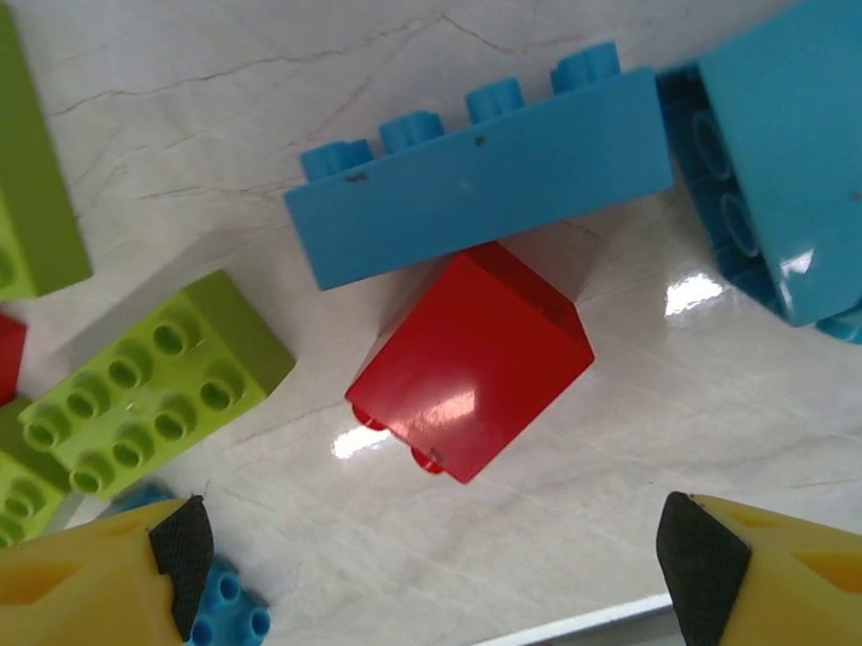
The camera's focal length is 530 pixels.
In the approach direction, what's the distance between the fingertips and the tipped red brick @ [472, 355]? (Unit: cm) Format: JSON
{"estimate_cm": 1.8}
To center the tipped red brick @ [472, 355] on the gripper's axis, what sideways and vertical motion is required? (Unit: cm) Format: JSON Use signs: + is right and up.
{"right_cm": 0.7, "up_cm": 2.4}
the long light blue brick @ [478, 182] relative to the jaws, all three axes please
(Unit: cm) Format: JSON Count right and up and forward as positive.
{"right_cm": 0.7, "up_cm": 5.5, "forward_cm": 2.1}
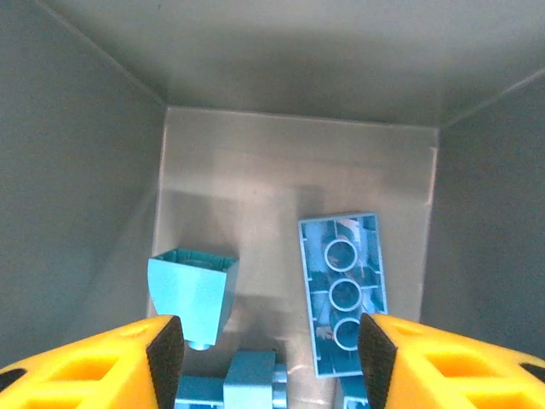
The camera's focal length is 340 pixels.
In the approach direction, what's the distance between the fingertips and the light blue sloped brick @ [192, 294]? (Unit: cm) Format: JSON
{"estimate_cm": 3.3}
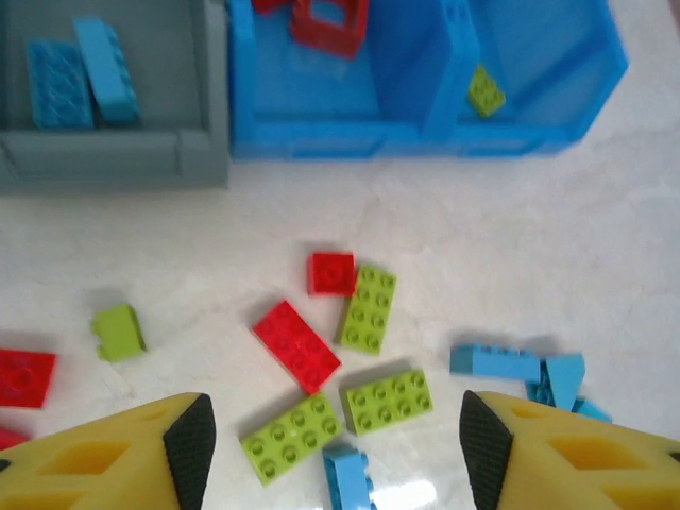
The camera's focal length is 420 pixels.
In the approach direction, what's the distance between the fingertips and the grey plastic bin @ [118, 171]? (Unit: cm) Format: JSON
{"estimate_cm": 18.5}
